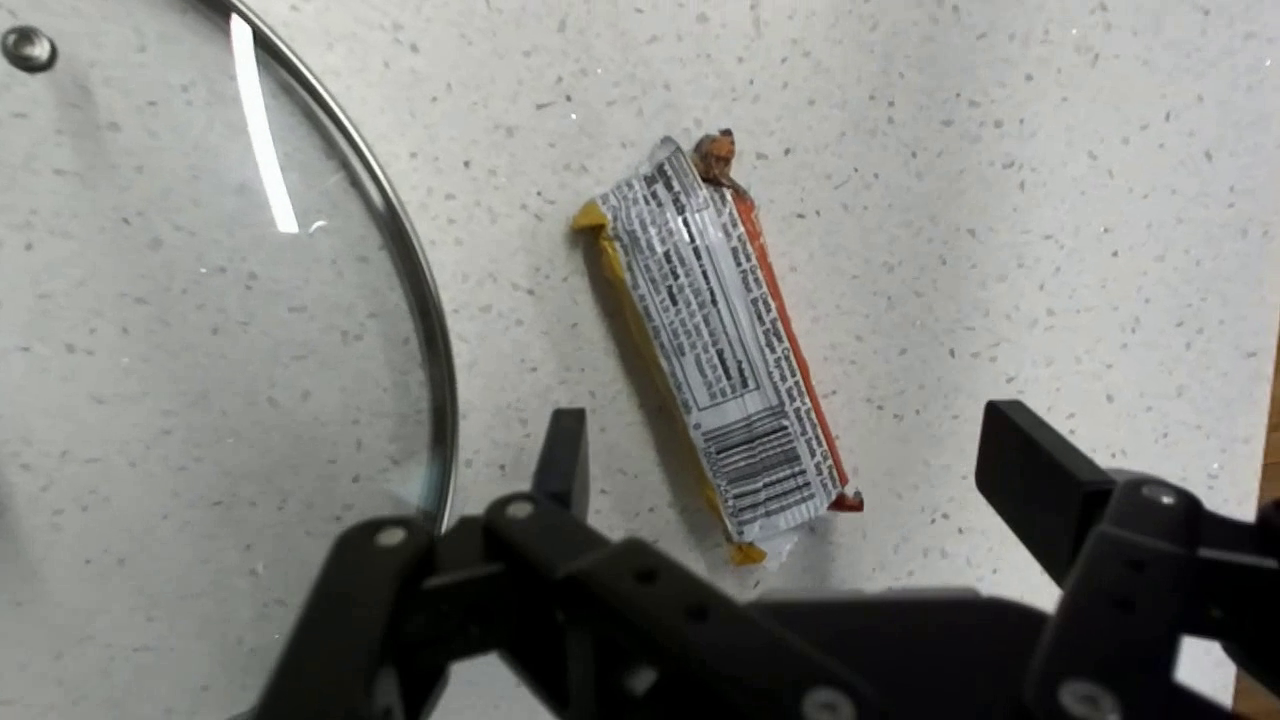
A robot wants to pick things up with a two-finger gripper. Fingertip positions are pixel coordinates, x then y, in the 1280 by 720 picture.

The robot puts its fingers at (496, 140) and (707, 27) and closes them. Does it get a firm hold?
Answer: No

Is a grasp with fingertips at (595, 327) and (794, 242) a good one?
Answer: Yes

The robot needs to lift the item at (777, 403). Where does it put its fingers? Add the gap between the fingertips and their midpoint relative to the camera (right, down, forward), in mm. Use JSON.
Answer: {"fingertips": [[622, 396], [817, 308]], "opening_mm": 63, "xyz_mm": [21, 0, 214]}

